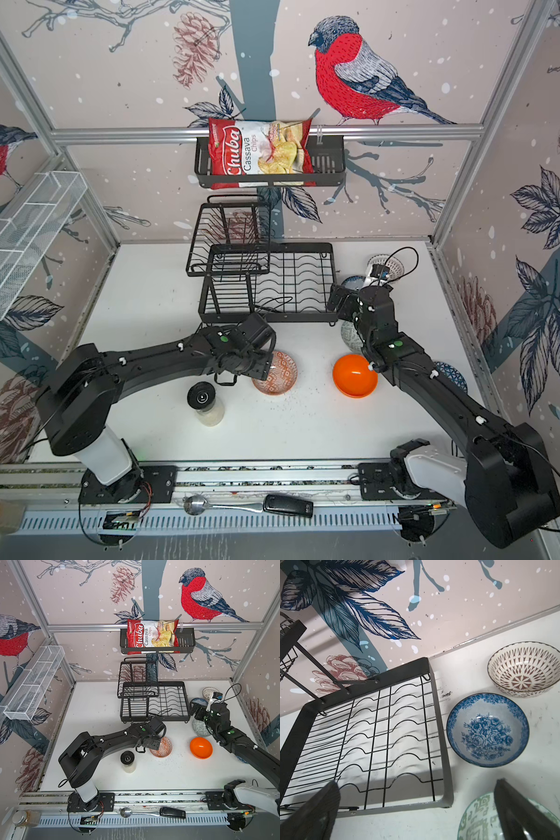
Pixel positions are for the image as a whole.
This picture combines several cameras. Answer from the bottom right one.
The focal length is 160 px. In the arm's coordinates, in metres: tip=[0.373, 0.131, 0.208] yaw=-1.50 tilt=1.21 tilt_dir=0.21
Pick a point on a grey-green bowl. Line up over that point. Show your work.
Grey-green bowl: at (477, 817)
Where the gripper would land: (463, 820)
Error right in the picture: about 0.023 m
Error up in the picture: about -0.001 m
Picture right, in the arm's axes = (cos(yaw), sin(yaw)) = (cos(-1.50), sin(-1.50)) = (0.071, -0.997)
Picture up, in the arm's axes = (-sin(yaw), cos(yaw)) = (0.997, 0.071)
Move = error right * picture right + error up * picture up = 0.023 * (0.071, -0.997) + (-0.001) * (0.997, 0.071) = (0.001, -0.023) m
Goal = tip + move = (0.373, 0.131) + (0.001, -0.023) = (0.374, 0.108) m
Length of the move = sqrt(0.001^2 + (-0.023)^2) = 0.023 m
Already lined up (within 0.02 m)? 0.023 >= 0.02, so no
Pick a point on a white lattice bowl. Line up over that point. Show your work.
White lattice bowl: at (525, 669)
Where the gripper would land: (463, 820)
Error right in the picture: about 0.171 m
Error up in the picture: about 0.218 m
Picture right, in the arm's axes = (cos(yaw), sin(yaw)) = (cos(-1.50), sin(-1.50)) = (0.071, -0.997)
Picture up, in the arm's axes = (-sin(yaw), cos(yaw)) = (0.997, 0.071)
Move = error right * picture right + error up * picture up = 0.171 * (0.071, -0.997) + 0.218 * (0.997, 0.071) = (0.229, -0.155) m
Goal = tip + move = (0.373, 0.131) + (0.229, -0.155) = (0.602, -0.024) m
Length of the move = sqrt(0.229^2 + (-0.155)^2) = 0.277 m
Already lined up (within 0.02 m)? 0.277 >= 0.02, so no
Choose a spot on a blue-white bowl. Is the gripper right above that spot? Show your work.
Blue-white bowl: at (488, 729)
Where the gripper would land: (463, 820)
Error right in the picture: about 0.071 m
Error up in the picture: about 0.120 m
Picture right, in the arm's axes = (cos(yaw), sin(yaw)) = (cos(-1.50), sin(-1.50)) = (0.071, -0.997)
Picture up, in the arm's axes = (-sin(yaw), cos(yaw)) = (0.997, 0.071)
Move = error right * picture right + error up * picture up = 0.071 * (0.071, -0.997) + 0.120 * (0.997, 0.071) = (0.125, -0.062) m
Goal = tip + move = (0.373, 0.131) + (0.125, -0.062) = (0.498, 0.069) m
Length of the move = sqrt(0.125^2 + (-0.062)^2) = 0.140 m
Lined up (within 0.02 m)? 0.140 >= 0.02, so no
